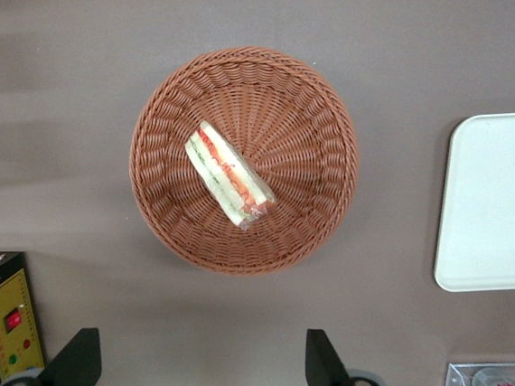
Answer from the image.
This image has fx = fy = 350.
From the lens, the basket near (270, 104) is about 0.46 meters away.
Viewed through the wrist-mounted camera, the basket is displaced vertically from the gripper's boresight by 0.15 meters up.
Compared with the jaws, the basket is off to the right.
